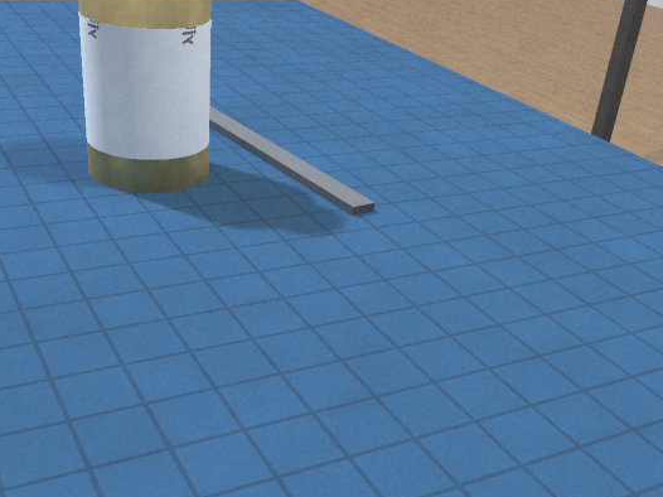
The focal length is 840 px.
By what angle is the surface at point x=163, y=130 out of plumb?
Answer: 0 degrees
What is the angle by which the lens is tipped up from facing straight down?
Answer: 65 degrees
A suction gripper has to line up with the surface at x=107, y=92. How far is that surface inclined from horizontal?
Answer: 90 degrees
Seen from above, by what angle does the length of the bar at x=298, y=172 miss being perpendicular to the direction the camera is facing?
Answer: 54 degrees
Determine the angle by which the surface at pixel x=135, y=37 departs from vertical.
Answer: 0 degrees
